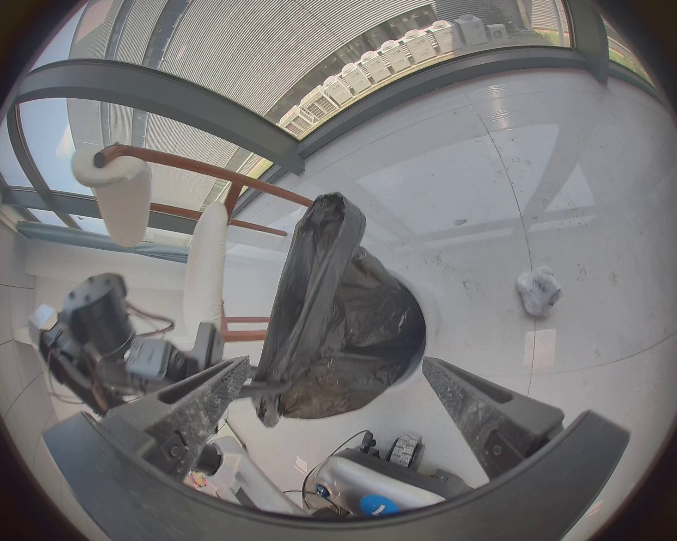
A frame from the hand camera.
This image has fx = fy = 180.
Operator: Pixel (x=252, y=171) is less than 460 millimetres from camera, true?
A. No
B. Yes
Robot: A
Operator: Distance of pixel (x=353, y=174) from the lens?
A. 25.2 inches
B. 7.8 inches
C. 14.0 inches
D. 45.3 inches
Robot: A
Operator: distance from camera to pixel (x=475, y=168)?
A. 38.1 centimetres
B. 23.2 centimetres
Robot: A
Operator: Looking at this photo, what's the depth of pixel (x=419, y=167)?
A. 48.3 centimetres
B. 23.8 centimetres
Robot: A
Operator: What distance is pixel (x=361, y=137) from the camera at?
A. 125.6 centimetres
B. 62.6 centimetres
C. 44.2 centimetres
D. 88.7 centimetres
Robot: B
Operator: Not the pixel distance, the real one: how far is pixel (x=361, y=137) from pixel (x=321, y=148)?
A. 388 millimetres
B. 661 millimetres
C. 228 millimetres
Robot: C
